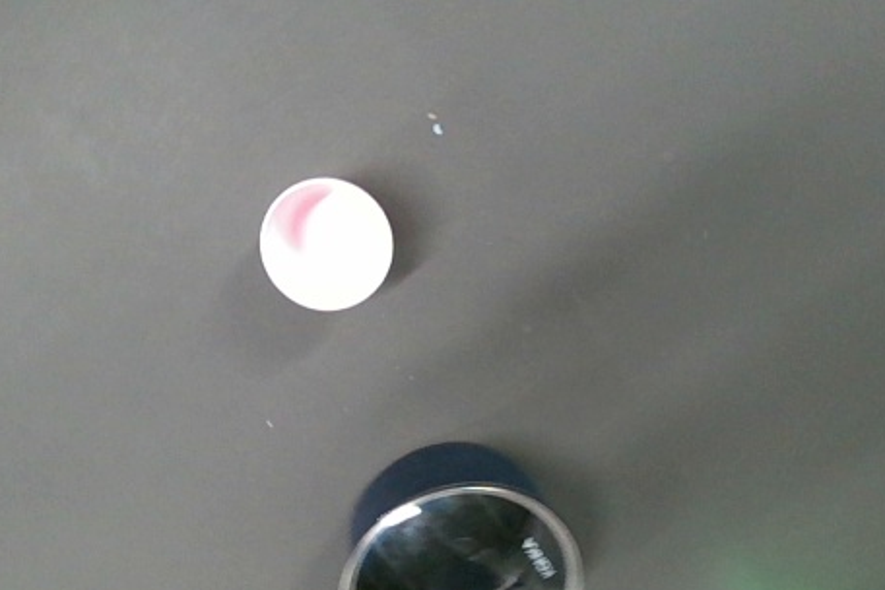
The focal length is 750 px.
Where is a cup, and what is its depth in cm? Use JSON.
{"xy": [327, 245], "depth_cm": 47.4}
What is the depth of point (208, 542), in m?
0.584
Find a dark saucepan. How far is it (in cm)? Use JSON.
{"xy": [458, 583], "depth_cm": 53.0}
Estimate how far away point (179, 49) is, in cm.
46.4
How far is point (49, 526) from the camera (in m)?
0.562
